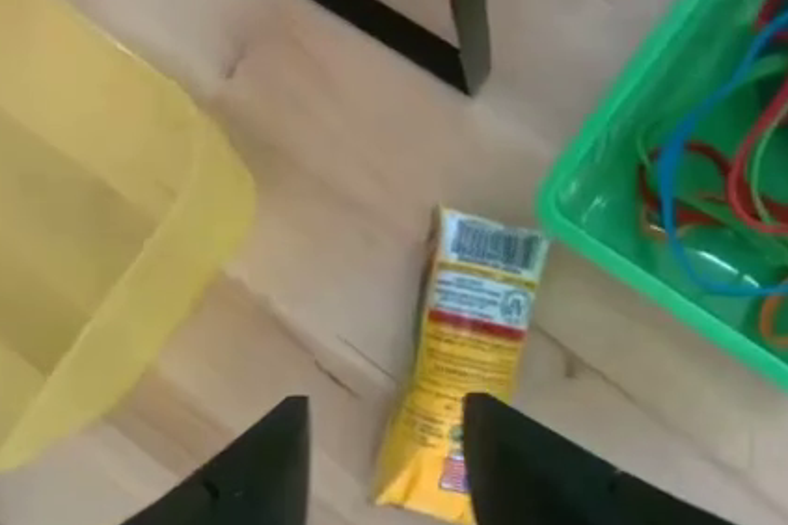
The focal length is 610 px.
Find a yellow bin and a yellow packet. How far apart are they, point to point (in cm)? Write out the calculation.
Yellow bin: pixel (2, 187), depth ≈ 23.6 cm
Yellow packet: pixel (483, 270), depth ≈ 17.7 cm
Offset across the image ≈ 17.9 cm
Depth offset = 23.6 - 17.7 = 5.9 cm
Total distance = √(offset across the image² + depth offset²) = √(17.9² + 5.9²) = 18.8 cm
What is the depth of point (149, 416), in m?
0.23
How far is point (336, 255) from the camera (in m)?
0.21
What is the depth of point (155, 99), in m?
0.22
